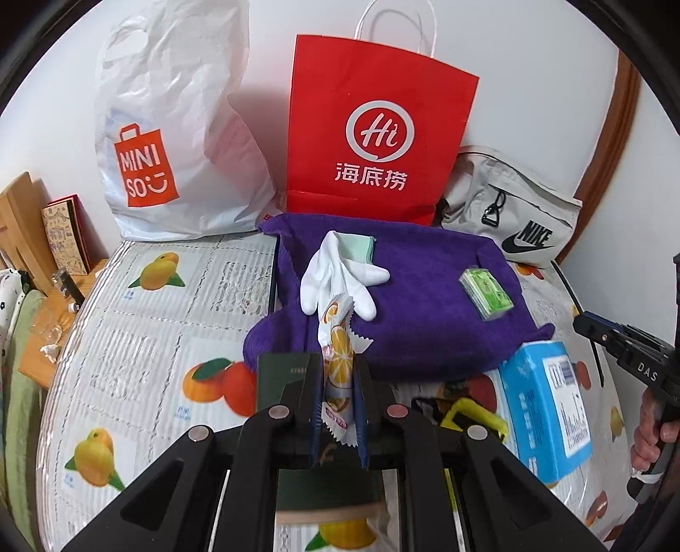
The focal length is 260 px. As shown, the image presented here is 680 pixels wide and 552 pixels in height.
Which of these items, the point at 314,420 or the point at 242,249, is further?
the point at 242,249

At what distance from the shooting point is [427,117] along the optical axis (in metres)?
0.254

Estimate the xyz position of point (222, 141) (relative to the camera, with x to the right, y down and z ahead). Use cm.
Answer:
(-12.1, -16.3, 22.3)

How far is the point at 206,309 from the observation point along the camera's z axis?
260 millimetres

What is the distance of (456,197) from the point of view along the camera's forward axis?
0.370 m

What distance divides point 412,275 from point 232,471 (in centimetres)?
32.1

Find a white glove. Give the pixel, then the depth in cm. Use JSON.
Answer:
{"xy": [336, 276], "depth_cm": 25.9}

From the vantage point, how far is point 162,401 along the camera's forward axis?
18.9cm

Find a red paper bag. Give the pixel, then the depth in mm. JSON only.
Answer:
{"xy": [374, 140], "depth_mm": 283}

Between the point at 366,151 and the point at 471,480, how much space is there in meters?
0.338

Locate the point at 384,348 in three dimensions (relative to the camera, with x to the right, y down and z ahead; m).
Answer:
(0.050, 0.054, 0.258)

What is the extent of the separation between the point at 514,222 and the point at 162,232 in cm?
53.9

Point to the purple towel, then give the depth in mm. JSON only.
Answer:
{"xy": [425, 314], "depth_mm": 296}

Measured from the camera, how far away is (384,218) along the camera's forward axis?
0.372 metres

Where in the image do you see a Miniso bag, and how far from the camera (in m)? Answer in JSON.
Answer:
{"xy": [179, 128], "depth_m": 0.181}

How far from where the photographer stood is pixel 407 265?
346 millimetres

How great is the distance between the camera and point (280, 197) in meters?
0.368

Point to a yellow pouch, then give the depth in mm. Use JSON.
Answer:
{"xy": [476, 418], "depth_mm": 201}

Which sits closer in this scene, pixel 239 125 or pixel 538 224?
pixel 239 125

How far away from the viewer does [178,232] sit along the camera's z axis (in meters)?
0.298

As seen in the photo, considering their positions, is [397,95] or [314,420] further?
[397,95]

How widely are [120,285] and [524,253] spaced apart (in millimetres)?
649

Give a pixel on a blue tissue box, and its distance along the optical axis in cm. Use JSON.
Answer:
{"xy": [546, 404], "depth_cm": 17.8}
